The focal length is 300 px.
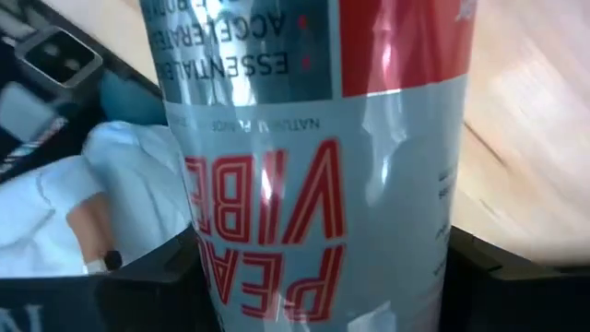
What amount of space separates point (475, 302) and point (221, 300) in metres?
0.057

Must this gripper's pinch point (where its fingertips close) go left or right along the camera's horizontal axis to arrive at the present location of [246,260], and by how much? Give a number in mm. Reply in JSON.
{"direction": "left", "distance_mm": 20}

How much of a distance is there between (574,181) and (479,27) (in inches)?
5.20

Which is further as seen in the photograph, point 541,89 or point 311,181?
point 541,89

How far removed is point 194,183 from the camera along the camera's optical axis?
0.058 metres

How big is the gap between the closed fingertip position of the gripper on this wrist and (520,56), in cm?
14.0

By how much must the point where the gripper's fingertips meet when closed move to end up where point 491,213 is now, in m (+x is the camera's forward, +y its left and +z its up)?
(0.151, -0.160, -0.020)

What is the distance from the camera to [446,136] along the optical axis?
0.056m

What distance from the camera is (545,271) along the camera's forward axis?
62mm

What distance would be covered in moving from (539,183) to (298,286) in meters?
0.237

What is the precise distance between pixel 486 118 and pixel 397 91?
0.589ft

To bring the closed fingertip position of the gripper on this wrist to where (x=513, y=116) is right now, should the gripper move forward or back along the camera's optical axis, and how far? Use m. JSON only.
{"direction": "forward", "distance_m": 0.074}

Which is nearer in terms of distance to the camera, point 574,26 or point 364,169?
point 364,169

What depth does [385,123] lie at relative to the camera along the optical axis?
49mm

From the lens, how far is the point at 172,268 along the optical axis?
6.0 cm

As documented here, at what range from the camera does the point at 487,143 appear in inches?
8.12

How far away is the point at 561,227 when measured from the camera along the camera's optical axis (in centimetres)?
23.7

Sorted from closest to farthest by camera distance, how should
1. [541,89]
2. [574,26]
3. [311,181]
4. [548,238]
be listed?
1. [311,181]
2. [574,26]
3. [541,89]
4. [548,238]

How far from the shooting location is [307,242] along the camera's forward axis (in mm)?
52

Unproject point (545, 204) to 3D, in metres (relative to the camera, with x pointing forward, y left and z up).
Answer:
(0.226, -0.190, -0.027)

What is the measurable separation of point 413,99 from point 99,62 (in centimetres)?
31.7

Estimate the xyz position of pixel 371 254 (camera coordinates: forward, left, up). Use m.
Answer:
(0.054, -0.014, -0.015)

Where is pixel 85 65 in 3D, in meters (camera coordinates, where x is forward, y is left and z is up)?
(0.274, 0.194, 0.095)

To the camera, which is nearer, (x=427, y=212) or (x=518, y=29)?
(x=427, y=212)

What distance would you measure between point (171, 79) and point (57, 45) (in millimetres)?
305

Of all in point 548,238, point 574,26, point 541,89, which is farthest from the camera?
point 548,238

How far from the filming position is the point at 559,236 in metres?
0.246
